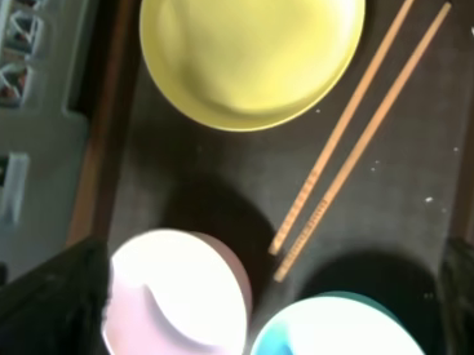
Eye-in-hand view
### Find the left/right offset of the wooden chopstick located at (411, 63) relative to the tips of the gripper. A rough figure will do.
Estimate: 4 in to the right.

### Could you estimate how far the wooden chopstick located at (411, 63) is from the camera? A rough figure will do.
The camera is 12 in from the wooden chopstick located at (411, 63).

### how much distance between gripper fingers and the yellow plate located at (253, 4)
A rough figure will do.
Approximately 11 in.

